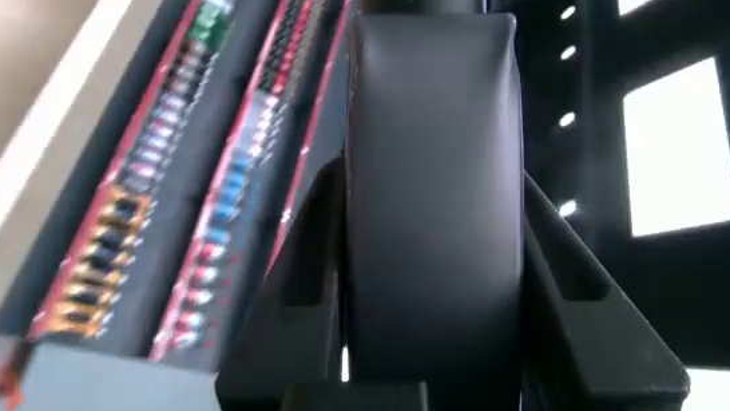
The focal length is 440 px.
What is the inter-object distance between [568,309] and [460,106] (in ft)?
0.144

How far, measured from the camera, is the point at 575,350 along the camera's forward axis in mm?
75

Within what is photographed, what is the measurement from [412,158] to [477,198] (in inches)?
0.60

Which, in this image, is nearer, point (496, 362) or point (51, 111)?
point (496, 362)

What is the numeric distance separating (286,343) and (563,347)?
0.161 ft

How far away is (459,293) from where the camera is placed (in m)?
0.088

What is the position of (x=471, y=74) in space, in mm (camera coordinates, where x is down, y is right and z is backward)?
(-25, 20, -83)

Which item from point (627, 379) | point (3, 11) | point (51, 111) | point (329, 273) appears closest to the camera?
point (627, 379)

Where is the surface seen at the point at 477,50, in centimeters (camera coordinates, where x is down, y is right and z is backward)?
(-3.0, 2.2, -8.2)

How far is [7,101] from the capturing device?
1.892 ft

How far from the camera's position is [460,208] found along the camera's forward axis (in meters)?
0.086

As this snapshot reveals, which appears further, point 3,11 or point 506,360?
point 3,11

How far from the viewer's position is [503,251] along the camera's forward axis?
0.087 meters

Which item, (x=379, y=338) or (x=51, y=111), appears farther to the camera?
(x=51, y=111)

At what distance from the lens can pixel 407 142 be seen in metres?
0.085

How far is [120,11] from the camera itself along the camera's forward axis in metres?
0.510

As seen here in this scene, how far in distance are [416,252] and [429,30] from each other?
0.043 metres

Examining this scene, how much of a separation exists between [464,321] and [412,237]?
0.80 inches

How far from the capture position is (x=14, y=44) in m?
0.597

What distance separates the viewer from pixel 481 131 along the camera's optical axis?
0.275 ft

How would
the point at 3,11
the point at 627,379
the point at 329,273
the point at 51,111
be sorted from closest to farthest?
the point at 627,379, the point at 329,273, the point at 51,111, the point at 3,11

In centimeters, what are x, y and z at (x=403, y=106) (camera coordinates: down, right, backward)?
(-1.9, 0.7, -8.4)
